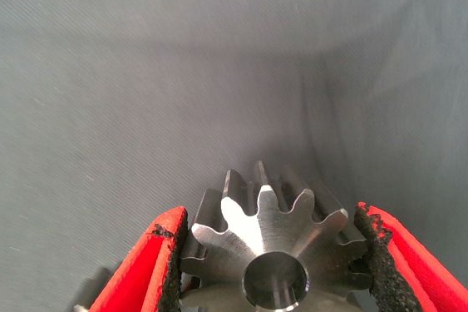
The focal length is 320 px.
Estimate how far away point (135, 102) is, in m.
0.13
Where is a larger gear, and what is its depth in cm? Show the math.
Pixel: (273, 246)
Edge pixels: (184, 247), (366, 247)
Size in the image = 366 - 184 = 182 px
Actual size ≈ 4.5 cm
Depth = focal length × actual size / size in the image = 320 × 4.5 / 182 = 7.9 cm
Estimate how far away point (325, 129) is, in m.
0.14
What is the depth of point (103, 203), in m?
0.13
